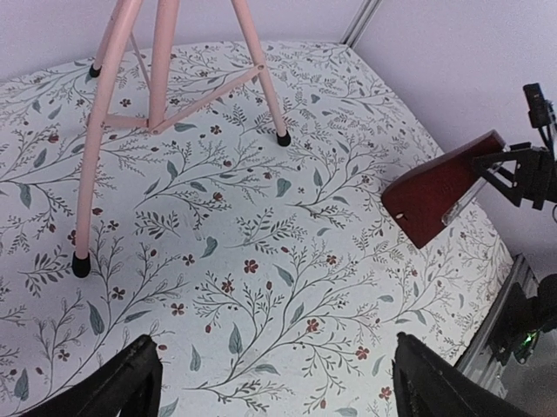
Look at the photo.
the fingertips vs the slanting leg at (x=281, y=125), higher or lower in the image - lower
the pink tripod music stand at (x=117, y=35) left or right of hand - left
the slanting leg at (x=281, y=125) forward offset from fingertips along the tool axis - 33.4 centimeters
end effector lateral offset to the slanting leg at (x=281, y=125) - right: 0.6 centimeters
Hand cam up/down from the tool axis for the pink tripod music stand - up
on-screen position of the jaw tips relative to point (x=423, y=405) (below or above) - above
